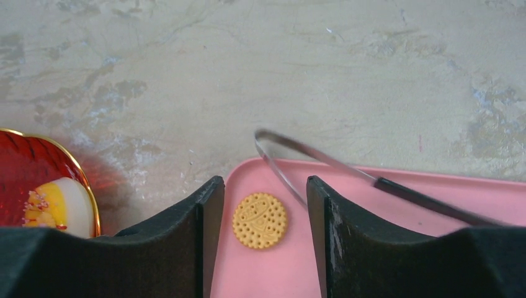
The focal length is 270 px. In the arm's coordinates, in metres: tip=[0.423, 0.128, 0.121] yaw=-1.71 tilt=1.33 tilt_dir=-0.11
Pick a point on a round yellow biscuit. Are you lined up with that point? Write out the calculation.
Round yellow biscuit: at (260, 221)
Spot straight below the gripper: (276, 215)
Gap right in the image: about -0.013 m
Gap up in the image: about -0.005 m
Image right, in the arm's axes = (cos(yaw), sin(yaw)) = (cos(-1.71), sin(-1.71)) = (-0.139, -0.990)
Image up, in the arm's axes = (-sin(yaw), cos(yaw)) = (0.990, -0.139)
Move = gap right * image right + gap up * image up = -0.013 * (-0.139, -0.990) + (-0.005) * (0.990, -0.139) = (-0.003, 0.014) m
Goal = tip + move = (0.423, 0.128) + (-0.003, 0.014) = (0.420, 0.142) m
Distance to move = sqrt((-0.003)^2 + 0.014^2) = 0.014 m
Lined up (within 0.02 m)? 0.014 < 0.02, so yes
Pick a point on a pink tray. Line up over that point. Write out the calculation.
Pink tray: at (275, 272)
Spot straight below the gripper: (276, 215)
Gap right in the image: about -0.002 m
Gap up in the image: about -0.046 m
Image right, in the arm's axes = (cos(yaw), sin(yaw)) = (cos(-1.71), sin(-1.71)) = (-0.139, -0.990)
Image up, in the arm's axes = (-sin(yaw), cos(yaw)) = (0.990, -0.139)
Move = gap right * image right + gap up * image up = -0.002 * (-0.139, -0.990) + (-0.046) * (0.990, -0.139) = (-0.045, 0.008) m
Goal = tip + move = (0.423, 0.128) + (-0.045, 0.008) = (0.378, 0.136) m
Distance to move = sqrt((-0.045)^2 + 0.008^2) = 0.046 m
Lined up before moving (within 0.02 m)? 0.046 >= 0.02, so no
